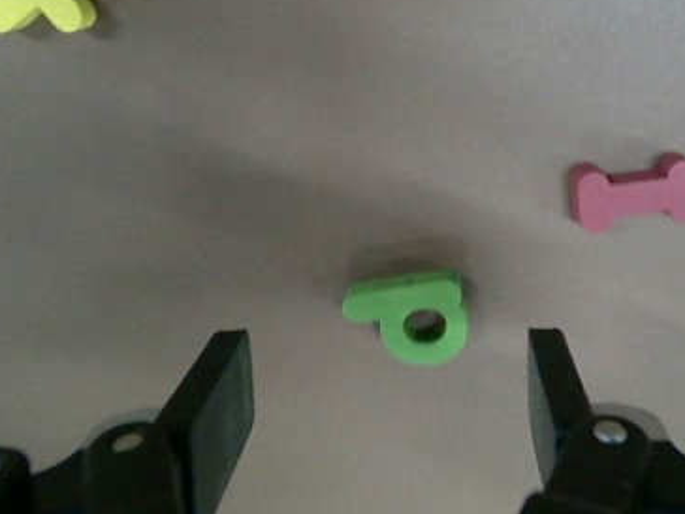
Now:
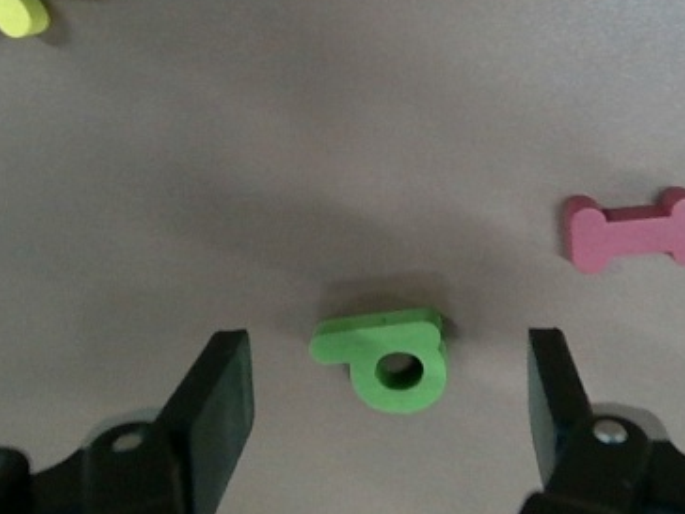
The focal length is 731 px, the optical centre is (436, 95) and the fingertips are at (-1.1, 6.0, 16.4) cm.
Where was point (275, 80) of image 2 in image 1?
[302, 66]
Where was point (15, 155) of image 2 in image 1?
[66, 141]
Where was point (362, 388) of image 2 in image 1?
[391, 343]
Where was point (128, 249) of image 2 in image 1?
[166, 226]
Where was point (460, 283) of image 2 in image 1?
[477, 245]
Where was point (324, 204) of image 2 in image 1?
[351, 177]
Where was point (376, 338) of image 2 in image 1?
[403, 297]
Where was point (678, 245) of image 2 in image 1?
[675, 205]
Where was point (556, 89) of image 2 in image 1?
[561, 66]
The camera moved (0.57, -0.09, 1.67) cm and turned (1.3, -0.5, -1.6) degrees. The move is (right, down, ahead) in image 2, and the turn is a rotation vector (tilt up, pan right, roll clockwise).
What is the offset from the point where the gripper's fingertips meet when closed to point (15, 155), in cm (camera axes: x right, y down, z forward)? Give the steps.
Match in image 1: (66, 141)
Lens distortion: small
Without the rotation = (66, 141) rotated by (-1.3, 0.5, 1.6) degrees = (72, 147)
Parallax in x = 72 - 15 = 57 px
Pixels from centre = 72 - 436 = -364 px
Depth = (focal length * move right - pixels from centre * move ahead) / parallax = (731 * 0.57 - (-364) * 1.67) / 57 = (416.67 - (-607.88)) / 57 = 1024.55 / 57 = 18.0 cm
Right of the camera = (x - centre x) * depth / focal length = (15 - 436) * 18.0 / 731 = -10.4 cm
Down from the camera = (y - centre y) * depth / focal length = (155 - 95) * 18.0 / 731 = 1.5 cm
Offset = (right, down, depth) - fingertips = (-10.4, 1.5, 18.0) - (-1.1, 6.0, 16.4) = (-9.3, -4.5, 1.6) cm
Between the fingers? no
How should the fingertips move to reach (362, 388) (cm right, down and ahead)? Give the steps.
Match in image 1: (391, 343)
Lens distortion: small
Without the rotation = (391, 343) rotated by (-1.3, 0.5, 1.6) degrees = (390, 360)
Parallax in x = 390 - 362 = 28 px
Pixels from centre = 390 - 436 = -46 px
Depth = (focal length * move right - pixels from centre * move ahead) / parallax = (731 * 0.57 - (-46) * 1.67) / 28 = (416.67 - (-76.82)) / 28 = 493.49 / 28 = 17.6 cm
Right of the camera = (x - centre x) * depth / focal length = (362 - 436) * 17.6 / 731 = -1.8 cm
Down from the camera = (y - centre y) * depth / focal length = (388 - 95) * 17.6 / 731 = 7.1 cm
Offset = (right, down, depth) - fingertips = (-1.8, 7.1, 17.6) - (-1.1, 6.0, 16.4) = (-0.7, 1.1, 1.2) cm
Between the fingers? maybe
